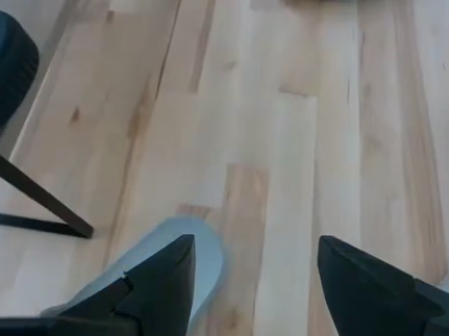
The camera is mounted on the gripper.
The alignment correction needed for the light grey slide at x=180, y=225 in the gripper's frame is 5 cm to the left and 7 cm down.
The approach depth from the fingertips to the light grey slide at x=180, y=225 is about 17 cm.
